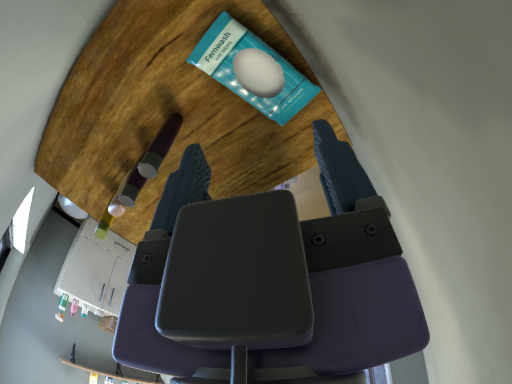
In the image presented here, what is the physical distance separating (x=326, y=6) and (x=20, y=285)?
248.4cm

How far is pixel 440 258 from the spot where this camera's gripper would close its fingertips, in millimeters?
217

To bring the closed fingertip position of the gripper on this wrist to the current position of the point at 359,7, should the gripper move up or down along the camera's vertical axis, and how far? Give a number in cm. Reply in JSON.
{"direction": "up", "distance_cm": 6.9}

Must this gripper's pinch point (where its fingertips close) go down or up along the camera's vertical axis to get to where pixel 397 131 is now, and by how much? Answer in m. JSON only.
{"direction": "up", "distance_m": 0.022}

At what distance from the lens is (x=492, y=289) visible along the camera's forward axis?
67 millimetres

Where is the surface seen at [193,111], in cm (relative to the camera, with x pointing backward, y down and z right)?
(-40.0, -15.1, -11.7)

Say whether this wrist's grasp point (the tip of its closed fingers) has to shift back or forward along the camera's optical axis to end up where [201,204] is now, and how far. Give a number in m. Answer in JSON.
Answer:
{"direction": "back", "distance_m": 0.097}

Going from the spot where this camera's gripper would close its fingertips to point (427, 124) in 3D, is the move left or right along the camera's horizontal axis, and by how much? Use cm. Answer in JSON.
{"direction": "right", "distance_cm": 9.4}

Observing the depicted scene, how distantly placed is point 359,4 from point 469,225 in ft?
0.443

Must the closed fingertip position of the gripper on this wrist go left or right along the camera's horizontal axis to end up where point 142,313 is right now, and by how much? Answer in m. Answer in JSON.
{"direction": "left", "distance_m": 0.038}

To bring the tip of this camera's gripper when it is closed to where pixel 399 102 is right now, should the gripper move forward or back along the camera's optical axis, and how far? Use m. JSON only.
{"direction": "back", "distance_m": 0.030}

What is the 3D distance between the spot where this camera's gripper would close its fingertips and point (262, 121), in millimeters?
284

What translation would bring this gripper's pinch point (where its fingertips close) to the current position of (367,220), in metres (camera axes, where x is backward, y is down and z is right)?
(0.087, 0.040, 0.035)

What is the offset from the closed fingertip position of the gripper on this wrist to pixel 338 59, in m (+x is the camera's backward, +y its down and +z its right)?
(-0.070, -0.125, 0.095)

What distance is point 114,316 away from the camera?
4.914 ft

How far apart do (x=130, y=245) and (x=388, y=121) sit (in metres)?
2.280

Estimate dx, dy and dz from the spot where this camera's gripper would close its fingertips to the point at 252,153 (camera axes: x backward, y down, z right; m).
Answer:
(-0.317, -0.049, -0.009)

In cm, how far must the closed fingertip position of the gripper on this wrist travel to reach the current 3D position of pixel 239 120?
28.4

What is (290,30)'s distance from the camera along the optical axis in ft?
1.575

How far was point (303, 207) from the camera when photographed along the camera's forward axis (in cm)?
173.4
